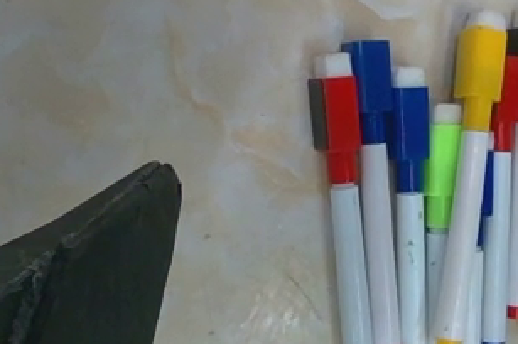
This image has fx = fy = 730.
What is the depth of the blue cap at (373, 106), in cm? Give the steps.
Physical size: about 3.2 cm
Endpoints: (365, 41), (378, 142)
Size in the image = sqrt((378 - 365)^2 + (142 - 41)^2) = 102 px
Distance = focal length * physical size / size in the image = 730 * 3.2 / 102 = 22.9 cm
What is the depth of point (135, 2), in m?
0.211
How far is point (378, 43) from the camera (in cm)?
23.1
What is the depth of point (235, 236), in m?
0.221
